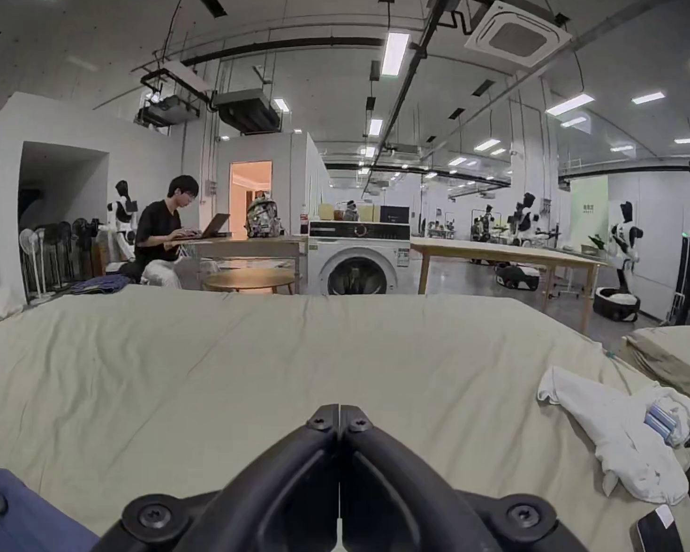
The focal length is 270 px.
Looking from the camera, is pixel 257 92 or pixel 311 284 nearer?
pixel 311 284

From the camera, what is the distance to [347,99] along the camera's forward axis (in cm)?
762.9

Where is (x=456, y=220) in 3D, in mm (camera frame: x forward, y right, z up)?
(7721, 3435, 1736)

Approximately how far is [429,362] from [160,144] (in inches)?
271.80

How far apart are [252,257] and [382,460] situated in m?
1.80

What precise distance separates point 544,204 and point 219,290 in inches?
276.15

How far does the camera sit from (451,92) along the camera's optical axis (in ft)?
21.64

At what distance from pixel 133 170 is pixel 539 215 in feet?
24.64

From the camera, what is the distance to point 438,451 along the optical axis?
28.6 cm

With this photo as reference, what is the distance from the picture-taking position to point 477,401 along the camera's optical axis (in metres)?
0.38

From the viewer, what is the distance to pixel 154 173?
4656mm

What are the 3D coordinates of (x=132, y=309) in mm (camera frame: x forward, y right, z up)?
(700, -709, -103)

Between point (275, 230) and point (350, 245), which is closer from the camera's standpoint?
point (350, 245)

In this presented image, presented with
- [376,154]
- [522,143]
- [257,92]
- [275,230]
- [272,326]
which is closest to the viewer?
[272,326]

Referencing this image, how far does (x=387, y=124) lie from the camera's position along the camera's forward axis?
6.89 meters

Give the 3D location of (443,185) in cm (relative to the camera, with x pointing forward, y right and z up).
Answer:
(773.1, 308.0, 283.8)

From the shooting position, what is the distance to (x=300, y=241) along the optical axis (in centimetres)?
158.3

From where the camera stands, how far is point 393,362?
0.51 m

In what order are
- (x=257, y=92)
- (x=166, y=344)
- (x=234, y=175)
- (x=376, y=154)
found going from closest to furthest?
(x=166, y=344), (x=257, y=92), (x=234, y=175), (x=376, y=154)

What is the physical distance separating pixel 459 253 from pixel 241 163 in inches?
246.86

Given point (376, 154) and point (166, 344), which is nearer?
point (166, 344)

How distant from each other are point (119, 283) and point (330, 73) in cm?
780.9

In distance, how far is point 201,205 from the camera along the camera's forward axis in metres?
5.55
